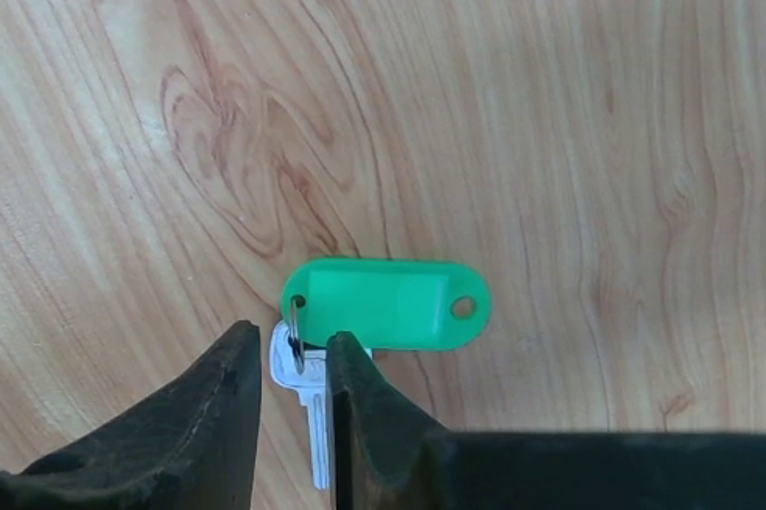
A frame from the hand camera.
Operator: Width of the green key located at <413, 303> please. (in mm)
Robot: 21 millimetres
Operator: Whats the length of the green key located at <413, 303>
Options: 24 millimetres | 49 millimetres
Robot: 49 millimetres
